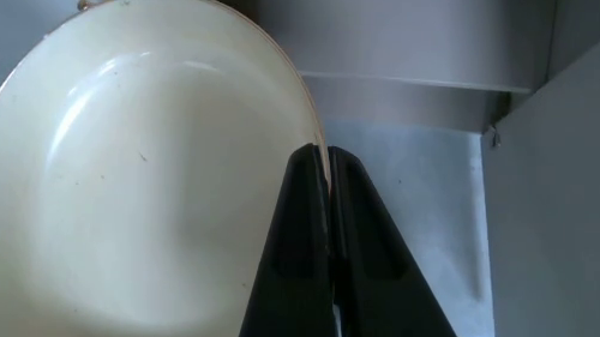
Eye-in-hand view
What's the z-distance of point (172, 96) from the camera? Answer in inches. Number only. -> 6
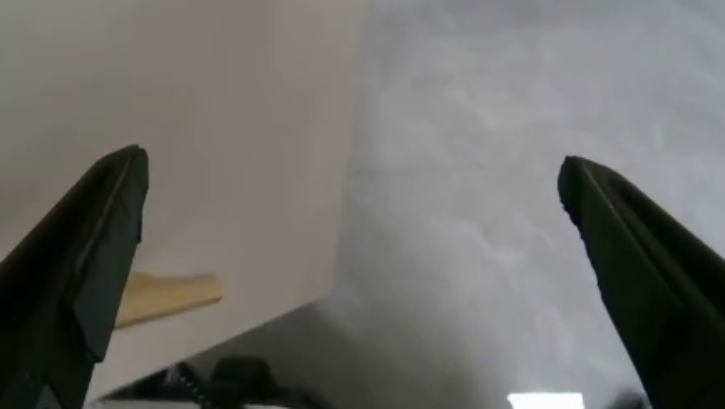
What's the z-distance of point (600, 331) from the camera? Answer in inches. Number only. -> 28
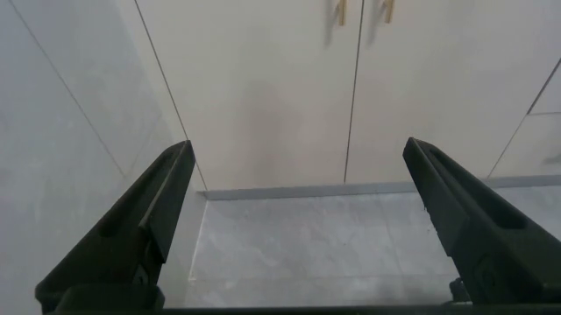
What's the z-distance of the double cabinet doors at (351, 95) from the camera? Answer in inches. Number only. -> 25
